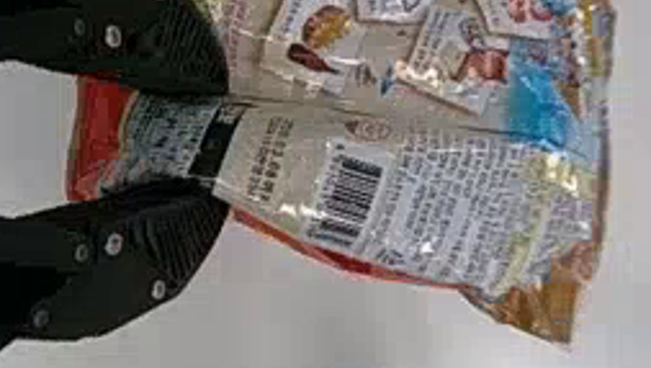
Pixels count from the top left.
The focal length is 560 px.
Q: Distance of the surface at 310,310 from the lens?
A: Around 36.9cm
Q: Estimate the distance that separates the surface at 629,155 and the surface at 639,176.
A: Around 3.2cm
Q: From the camera, how far is the surface at 325,322?
A: Around 37.6cm
